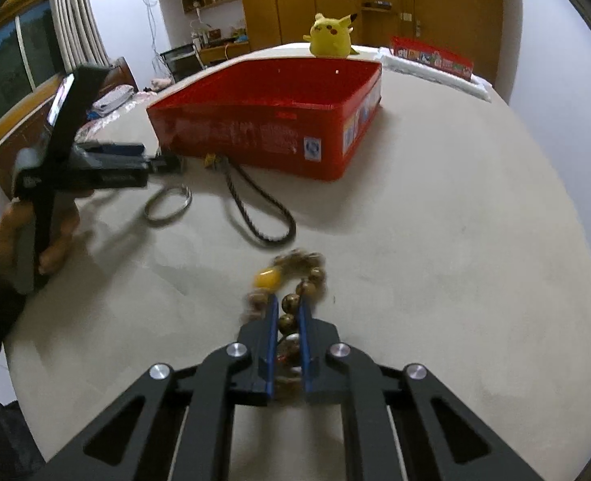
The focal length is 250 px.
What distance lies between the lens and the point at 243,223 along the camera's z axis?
7.25 inches

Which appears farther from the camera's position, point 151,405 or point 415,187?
point 415,187

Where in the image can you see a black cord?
(254, 208)

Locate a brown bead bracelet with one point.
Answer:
(307, 279)

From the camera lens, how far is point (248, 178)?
0.203 m

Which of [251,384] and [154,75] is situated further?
[154,75]

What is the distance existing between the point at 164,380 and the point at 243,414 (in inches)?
2.43

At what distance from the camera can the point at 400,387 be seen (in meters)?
0.067

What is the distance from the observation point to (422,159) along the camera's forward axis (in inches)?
8.93

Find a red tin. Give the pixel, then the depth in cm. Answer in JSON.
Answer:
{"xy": [245, 131], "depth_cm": 20.5}

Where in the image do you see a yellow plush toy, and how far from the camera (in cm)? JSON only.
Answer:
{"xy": [331, 32], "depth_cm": 51.0}

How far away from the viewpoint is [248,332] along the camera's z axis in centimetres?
9.5

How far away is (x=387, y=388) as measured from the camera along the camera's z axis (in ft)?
0.219

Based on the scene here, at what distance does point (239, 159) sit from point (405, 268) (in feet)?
0.598

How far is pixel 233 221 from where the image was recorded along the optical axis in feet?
0.611

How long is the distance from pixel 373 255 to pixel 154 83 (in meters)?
3.066

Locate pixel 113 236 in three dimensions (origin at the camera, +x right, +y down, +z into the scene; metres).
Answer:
(-0.172, -0.004, 0.188)

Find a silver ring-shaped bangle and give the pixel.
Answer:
(166, 205)

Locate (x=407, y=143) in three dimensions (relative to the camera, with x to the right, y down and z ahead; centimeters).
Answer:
(12.9, -11.1, 24.8)

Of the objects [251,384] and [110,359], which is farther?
[110,359]

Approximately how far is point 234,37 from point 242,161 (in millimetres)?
3159

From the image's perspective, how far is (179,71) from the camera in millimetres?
1987
